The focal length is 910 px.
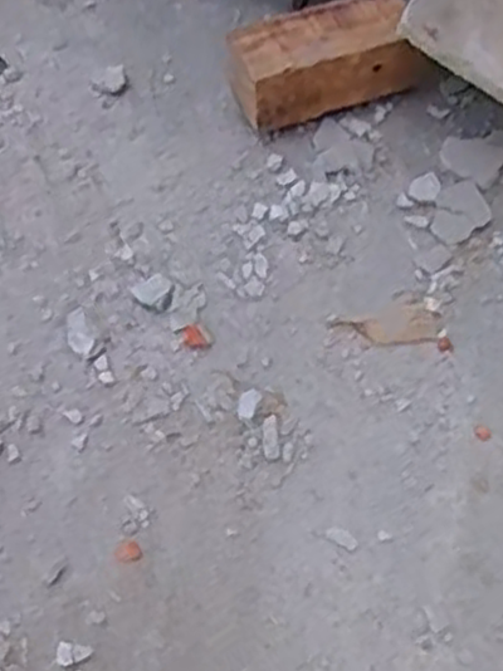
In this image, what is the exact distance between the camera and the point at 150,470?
1.506ft

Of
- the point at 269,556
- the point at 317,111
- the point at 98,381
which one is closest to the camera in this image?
the point at 269,556

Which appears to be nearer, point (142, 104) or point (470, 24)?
point (470, 24)

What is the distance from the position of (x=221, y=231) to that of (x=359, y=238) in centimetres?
7.7

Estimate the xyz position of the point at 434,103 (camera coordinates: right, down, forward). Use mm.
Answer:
(109, -137, 560)

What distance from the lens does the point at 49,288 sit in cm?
51.4

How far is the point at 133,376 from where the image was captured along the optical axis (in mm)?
485

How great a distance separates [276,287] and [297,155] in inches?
3.50

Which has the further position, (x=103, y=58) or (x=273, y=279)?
(x=103, y=58)

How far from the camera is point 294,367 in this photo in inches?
19.09

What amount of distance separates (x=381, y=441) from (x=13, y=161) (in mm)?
277

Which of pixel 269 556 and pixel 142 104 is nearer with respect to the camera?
pixel 269 556

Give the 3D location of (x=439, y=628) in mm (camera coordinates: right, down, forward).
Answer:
(87, 136, 414)

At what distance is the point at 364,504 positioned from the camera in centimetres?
44.6

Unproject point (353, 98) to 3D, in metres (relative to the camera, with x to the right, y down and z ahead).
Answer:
(0.059, -0.136, 0.543)

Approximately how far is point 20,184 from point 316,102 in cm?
17.9

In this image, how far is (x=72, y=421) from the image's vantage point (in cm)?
47.3

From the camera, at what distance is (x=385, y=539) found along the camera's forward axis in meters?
0.437

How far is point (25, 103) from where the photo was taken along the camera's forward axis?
57.5 cm

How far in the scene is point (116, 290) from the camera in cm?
50.8

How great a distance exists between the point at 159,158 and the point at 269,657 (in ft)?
0.978

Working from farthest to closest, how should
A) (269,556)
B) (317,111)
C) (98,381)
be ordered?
(317,111) → (98,381) → (269,556)

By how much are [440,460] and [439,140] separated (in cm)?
19.8
